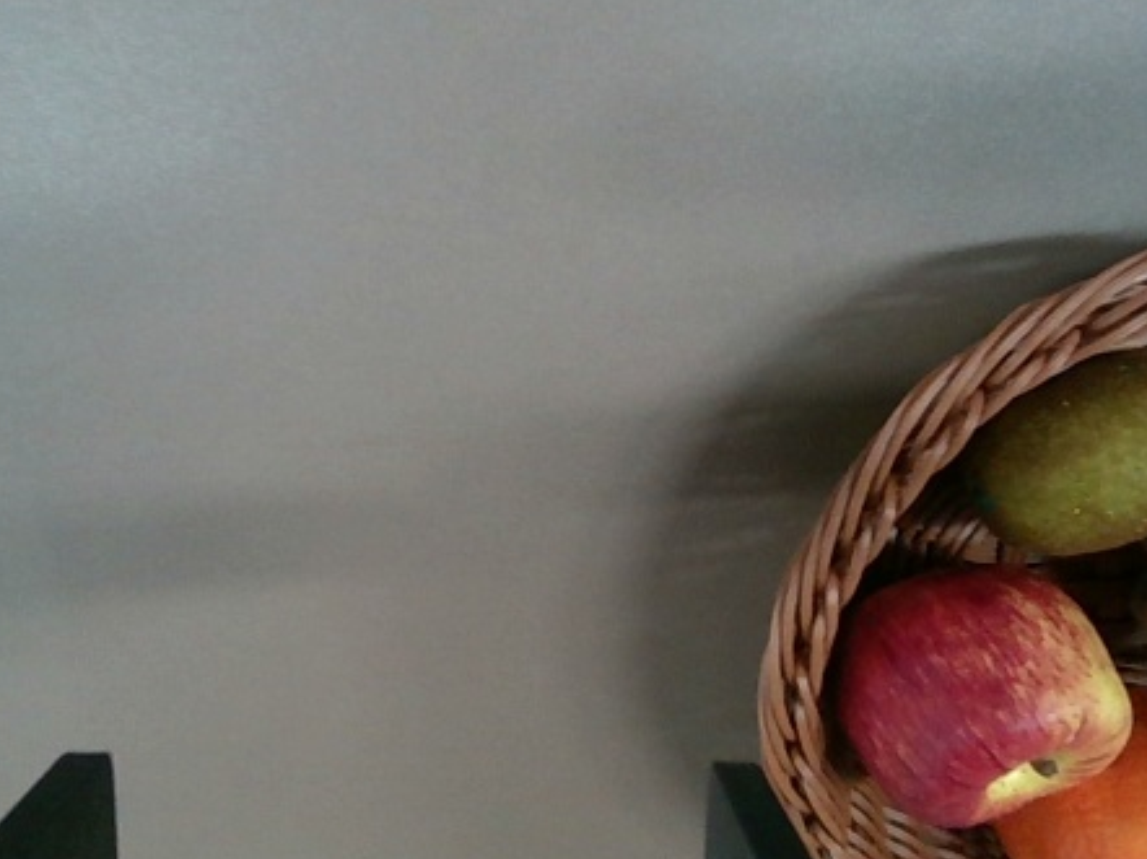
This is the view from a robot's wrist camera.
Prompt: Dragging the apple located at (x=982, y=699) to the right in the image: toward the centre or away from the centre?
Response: Away from the centre

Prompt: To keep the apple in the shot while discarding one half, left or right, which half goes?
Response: Left

